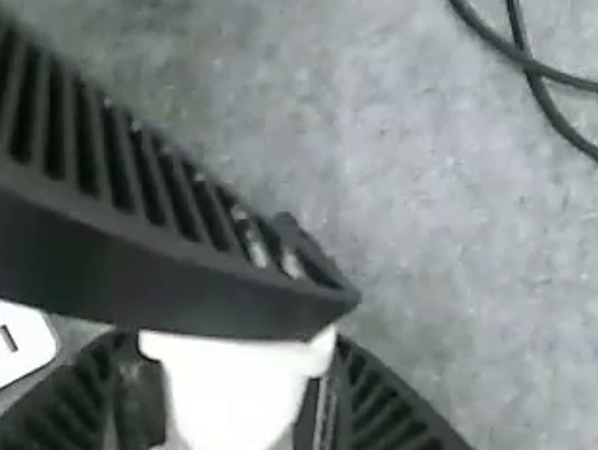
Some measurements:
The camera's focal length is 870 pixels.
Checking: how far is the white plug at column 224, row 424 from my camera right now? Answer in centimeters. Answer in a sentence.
From the look of it, the white plug at column 224, row 424 is 11.9 cm from the camera.
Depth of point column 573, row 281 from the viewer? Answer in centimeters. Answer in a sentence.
The camera is separated from point column 573, row 281 by 28.4 cm.
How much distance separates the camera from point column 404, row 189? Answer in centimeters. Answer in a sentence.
From the viewpoint of this photo, point column 404, row 189 is 26.4 cm away.
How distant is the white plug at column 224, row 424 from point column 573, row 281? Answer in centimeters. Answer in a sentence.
The Euclidean distance from point column 573, row 281 to the white plug at column 224, row 424 measures 19.2 cm.
